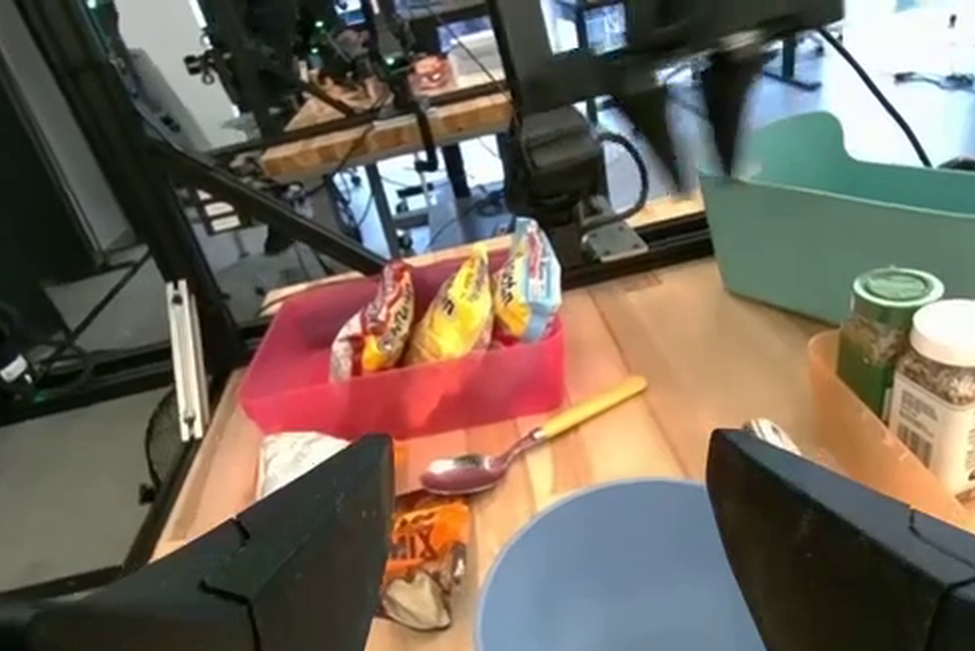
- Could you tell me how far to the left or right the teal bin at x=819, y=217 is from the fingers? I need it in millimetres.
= 220 right
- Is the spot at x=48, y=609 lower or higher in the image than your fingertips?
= lower
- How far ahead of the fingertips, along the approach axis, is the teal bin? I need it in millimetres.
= 386
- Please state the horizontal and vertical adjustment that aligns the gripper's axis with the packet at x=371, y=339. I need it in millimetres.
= 114 left, then 111 down
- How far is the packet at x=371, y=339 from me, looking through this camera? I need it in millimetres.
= 506
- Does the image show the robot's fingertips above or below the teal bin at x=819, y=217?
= below
